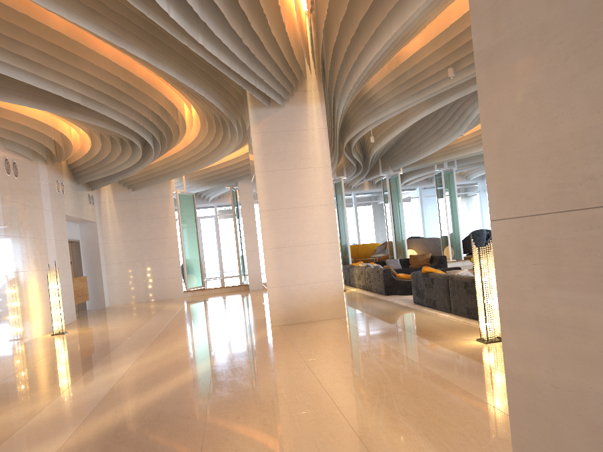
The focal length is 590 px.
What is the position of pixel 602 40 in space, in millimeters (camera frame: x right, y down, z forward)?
(433, -267, 840)

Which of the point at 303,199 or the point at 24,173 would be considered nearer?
the point at 303,199

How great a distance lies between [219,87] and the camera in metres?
8.99

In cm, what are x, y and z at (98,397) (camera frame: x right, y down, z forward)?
(-194, 164, 568)

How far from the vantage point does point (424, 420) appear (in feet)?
12.6

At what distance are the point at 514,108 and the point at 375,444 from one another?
284 centimetres

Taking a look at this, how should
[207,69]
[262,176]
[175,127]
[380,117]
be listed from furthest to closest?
1. [175,127]
2. [380,117]
3. [262,176]
4. [207,69]

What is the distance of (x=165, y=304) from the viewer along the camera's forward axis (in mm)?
16691

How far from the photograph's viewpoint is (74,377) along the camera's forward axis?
6.84 meters

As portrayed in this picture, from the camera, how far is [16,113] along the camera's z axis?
10423mm

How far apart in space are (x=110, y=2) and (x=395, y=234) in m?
16.0

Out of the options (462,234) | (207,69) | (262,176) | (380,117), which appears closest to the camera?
(207,69)

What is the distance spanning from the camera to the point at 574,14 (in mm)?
903

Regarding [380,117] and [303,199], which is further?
[380,117]

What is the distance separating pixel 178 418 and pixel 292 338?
357 centimetres

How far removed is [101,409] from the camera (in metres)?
5.18

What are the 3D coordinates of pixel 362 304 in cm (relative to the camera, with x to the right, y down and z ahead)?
(118, 152, 1129)

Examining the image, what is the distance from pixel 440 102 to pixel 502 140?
32.9 ft

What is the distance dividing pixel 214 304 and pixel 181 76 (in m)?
8.38

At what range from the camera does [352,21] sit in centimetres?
707

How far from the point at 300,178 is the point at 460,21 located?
341 centimetres

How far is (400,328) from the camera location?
7.90 m

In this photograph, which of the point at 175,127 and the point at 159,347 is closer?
the point at 159,347
